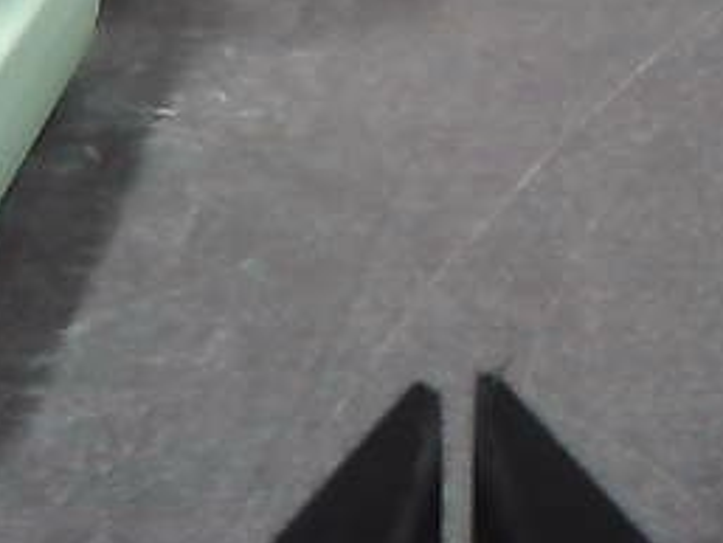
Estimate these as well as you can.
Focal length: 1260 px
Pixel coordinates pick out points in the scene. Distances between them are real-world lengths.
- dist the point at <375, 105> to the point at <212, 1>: 9.5 centimetres.
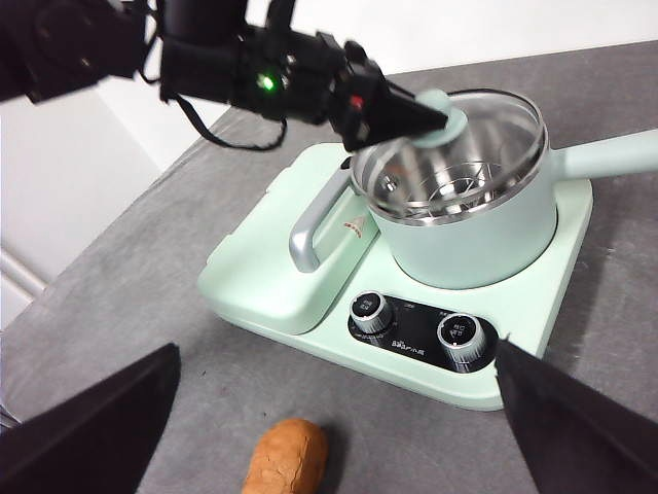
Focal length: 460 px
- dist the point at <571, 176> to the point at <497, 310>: 12.0 centimetres.
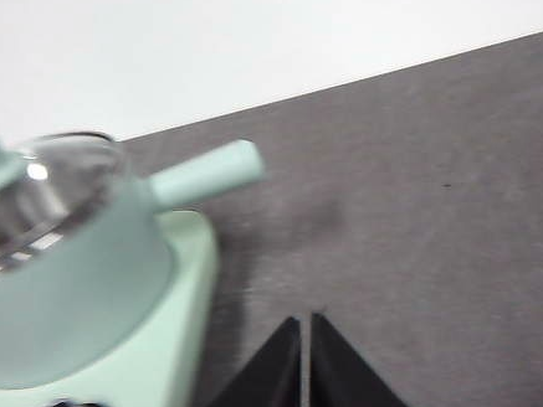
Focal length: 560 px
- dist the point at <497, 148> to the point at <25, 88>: 60.8 centimetres.
